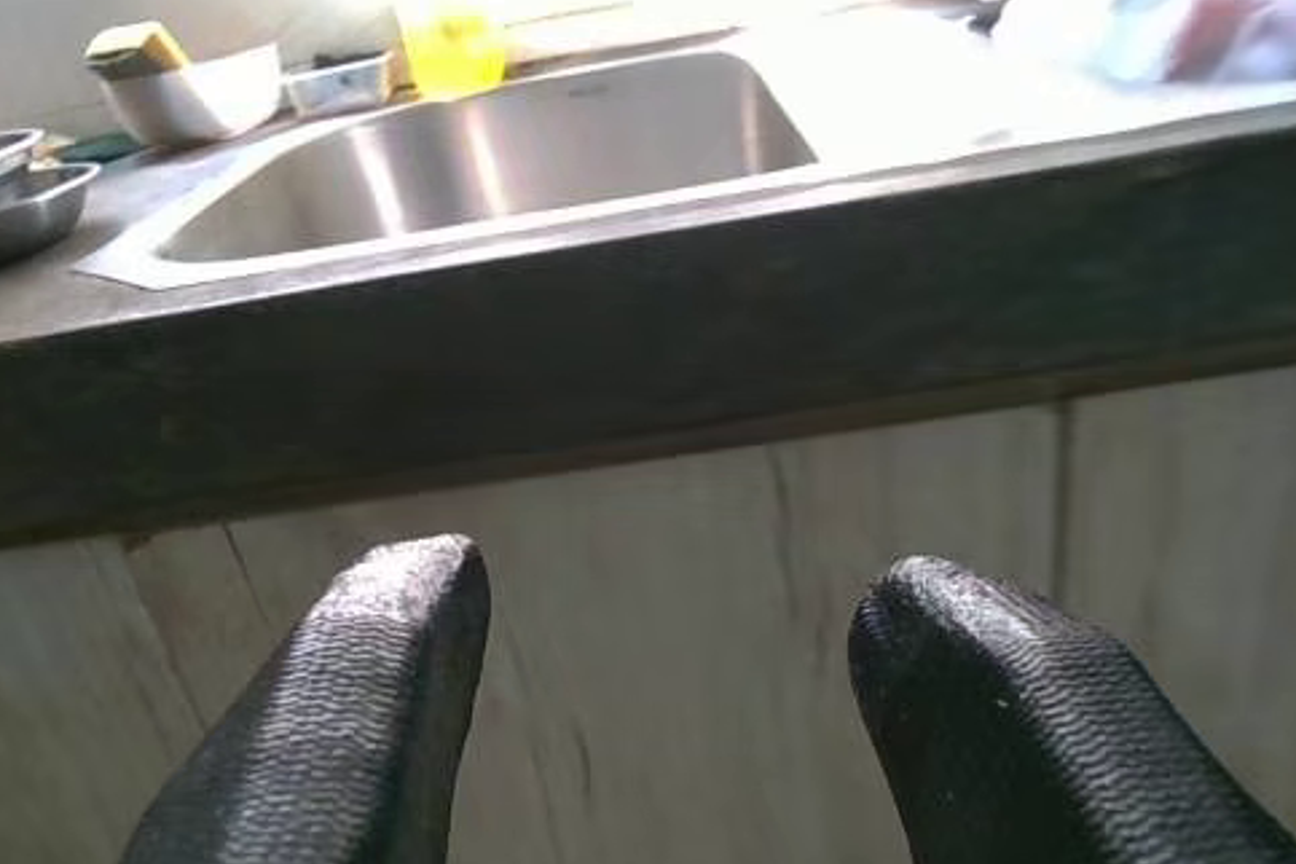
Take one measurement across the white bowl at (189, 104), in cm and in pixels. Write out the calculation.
True size ≈ 11.9 cm
Endpoints: (118, 121), (280, 83)
Apparent size = √((280 − 118)² + (121 − 83)²) = 166 px
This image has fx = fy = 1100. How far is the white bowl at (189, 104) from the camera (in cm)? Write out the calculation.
Distance = focal length × true size ÷ apparent size = 1100 × 11.9 ÷ 166 = 78.9 cm
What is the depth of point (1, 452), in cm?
42.5
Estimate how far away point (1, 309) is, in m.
0.448
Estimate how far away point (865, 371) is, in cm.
39.3
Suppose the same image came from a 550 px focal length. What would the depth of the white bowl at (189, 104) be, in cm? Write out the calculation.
Distance = focal length × true size ÷ apparent size = 550 × 11.9 ÷ 166 = 39.4 cm
